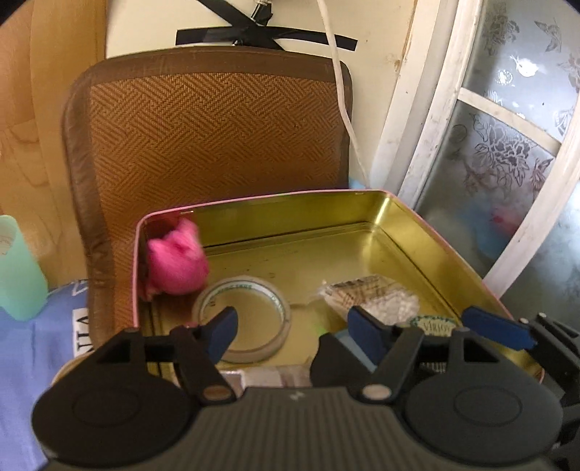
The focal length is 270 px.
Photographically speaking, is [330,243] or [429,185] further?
[429,185]

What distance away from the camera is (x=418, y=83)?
0.314 m

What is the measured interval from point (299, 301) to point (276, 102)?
0.677 ft

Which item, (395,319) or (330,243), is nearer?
(395,319)

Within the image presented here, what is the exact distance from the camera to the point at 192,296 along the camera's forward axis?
0.773 feet

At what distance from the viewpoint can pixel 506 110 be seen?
24.8 cm

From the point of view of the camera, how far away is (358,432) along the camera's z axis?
0.147 feet

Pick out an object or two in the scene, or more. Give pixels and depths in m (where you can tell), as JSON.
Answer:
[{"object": "open gold-lined tin", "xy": [417, 232], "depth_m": 0.295}, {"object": "woven brown mat", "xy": [214, 145], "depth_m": 0.252}, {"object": "blue cloth", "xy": [33, 348]}, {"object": "pale green cup", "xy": [18, 272]}]

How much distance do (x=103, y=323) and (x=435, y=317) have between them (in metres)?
0.305

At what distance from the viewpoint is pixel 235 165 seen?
0.278 m

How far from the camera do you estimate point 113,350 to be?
7.1 centimetres

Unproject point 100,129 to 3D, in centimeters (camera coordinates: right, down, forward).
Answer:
(-18.0, -10.9, 18.1)

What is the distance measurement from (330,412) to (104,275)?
11.31 inches

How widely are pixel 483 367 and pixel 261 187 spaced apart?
0.290 m

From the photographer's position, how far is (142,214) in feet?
0.823

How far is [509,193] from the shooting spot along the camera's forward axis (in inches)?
11.11

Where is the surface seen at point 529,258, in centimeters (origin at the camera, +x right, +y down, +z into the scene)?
(28.6, 1.2, 24.1)

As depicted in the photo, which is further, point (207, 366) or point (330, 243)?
point (330, 243)
